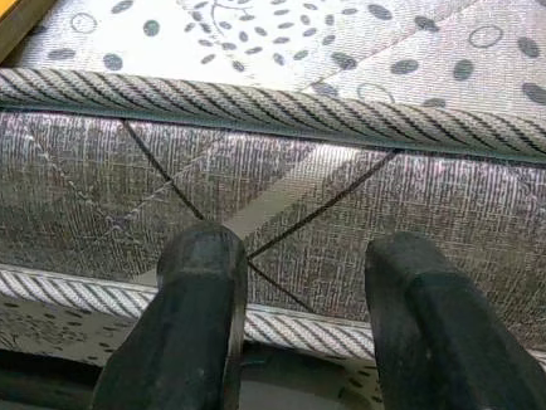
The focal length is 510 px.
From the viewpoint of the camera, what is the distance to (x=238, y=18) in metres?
0.160

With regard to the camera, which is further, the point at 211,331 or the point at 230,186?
the point at 230,186

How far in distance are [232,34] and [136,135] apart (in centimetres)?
4.4

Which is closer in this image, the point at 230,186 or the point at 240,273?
the point at 240,273

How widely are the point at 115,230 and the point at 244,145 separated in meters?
0.047

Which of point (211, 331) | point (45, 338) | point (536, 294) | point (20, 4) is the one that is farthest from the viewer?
point (45, 338)

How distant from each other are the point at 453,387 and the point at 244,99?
0.088 m

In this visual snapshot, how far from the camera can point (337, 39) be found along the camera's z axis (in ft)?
0.502

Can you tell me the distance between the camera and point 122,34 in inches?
6.30

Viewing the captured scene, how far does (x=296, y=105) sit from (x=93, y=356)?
17.4 centimetres

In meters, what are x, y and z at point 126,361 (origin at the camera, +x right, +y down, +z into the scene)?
(-0.018, 0.020, 0.064)

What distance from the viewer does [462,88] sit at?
0.140m

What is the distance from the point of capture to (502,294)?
139 mm

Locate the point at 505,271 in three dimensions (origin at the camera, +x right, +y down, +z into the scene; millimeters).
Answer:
(61, 17, 135)

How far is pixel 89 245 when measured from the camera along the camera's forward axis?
0.507 ft

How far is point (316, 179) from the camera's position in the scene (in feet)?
0.442

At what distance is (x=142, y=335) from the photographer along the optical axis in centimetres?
6.7

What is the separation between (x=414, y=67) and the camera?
146 millimetres

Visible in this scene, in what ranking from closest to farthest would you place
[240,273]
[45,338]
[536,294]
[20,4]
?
[240,273]
[536,294]
[20,4]
[45,338]

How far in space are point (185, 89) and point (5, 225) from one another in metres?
0.072

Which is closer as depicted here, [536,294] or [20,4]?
[536,294]

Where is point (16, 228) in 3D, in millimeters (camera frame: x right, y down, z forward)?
(-77, 7, 154)
